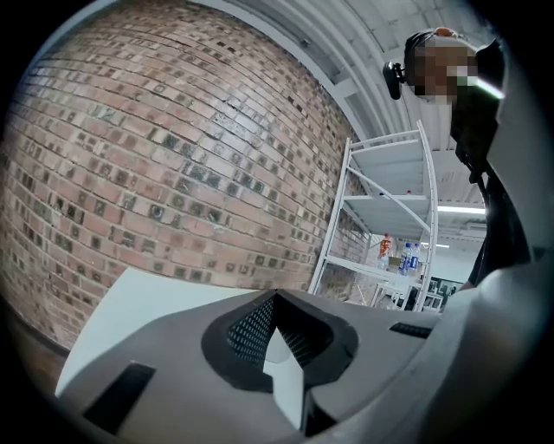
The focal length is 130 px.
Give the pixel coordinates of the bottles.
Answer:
(403, 258)

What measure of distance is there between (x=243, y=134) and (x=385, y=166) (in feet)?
3.737

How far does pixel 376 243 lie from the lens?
1718mm

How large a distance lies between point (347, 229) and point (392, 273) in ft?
2.085

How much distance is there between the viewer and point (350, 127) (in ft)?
3.608

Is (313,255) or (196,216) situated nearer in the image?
(196,216)

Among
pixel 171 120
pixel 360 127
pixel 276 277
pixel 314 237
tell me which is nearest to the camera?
pixel 171 120

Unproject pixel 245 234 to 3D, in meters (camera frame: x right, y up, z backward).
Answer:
(-0.134, -0.063, -0.550)

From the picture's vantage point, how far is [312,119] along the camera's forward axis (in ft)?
2.475

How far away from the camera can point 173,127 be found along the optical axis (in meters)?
0.346

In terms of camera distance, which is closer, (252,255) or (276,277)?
(252,255)

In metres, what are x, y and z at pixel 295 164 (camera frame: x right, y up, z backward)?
(0.106, 0.309, -0.690)

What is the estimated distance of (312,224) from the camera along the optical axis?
2.636 feet

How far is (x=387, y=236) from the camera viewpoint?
65.4 centimetres

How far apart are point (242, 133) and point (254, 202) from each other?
0.317 meters

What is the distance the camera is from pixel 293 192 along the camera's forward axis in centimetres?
69.2

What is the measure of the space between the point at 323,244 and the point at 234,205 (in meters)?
0.665

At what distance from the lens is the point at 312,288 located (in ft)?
2.576
